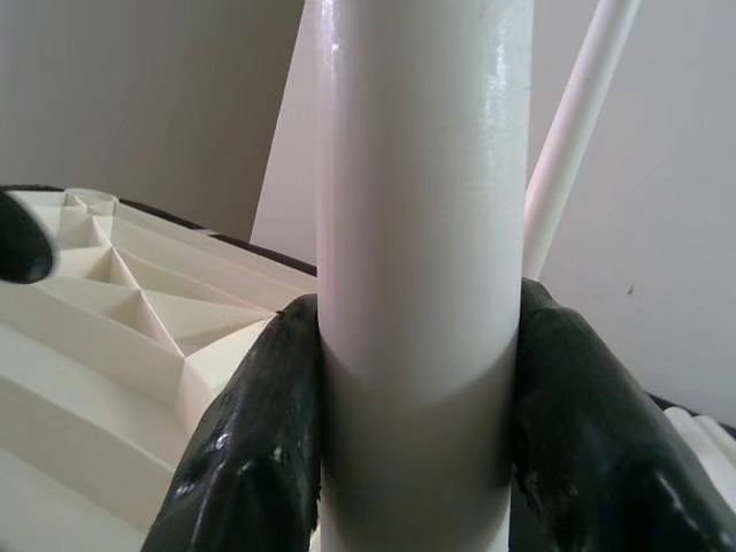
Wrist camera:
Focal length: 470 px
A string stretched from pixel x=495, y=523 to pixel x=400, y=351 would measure 0.034 m.
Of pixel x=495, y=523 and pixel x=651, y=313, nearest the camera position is pixel x=495, y=523.
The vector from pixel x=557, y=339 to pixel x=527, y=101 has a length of 0.035 m.
